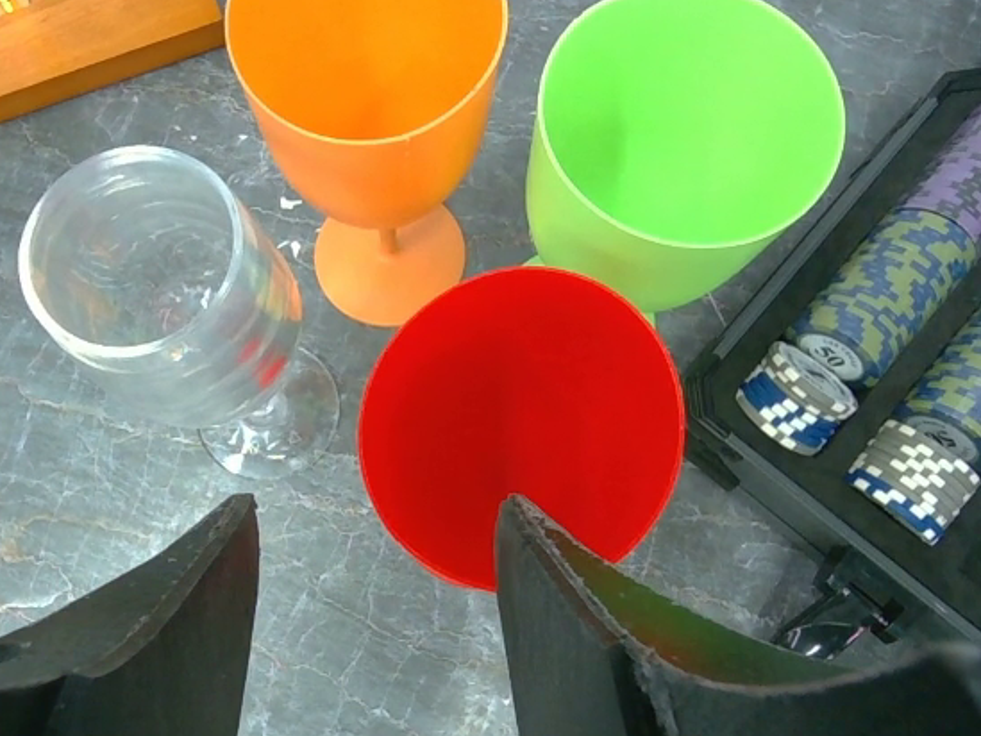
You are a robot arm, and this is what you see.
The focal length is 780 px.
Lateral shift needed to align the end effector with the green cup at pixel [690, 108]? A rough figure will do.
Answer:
About 10 centimetres to the right.
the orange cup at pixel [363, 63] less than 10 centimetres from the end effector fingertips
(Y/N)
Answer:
N
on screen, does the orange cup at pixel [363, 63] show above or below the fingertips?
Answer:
The orange cup at pixel [363, 63] appears above the fingertips in the frame.
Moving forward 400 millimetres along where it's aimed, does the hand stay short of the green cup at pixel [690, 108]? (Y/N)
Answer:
N
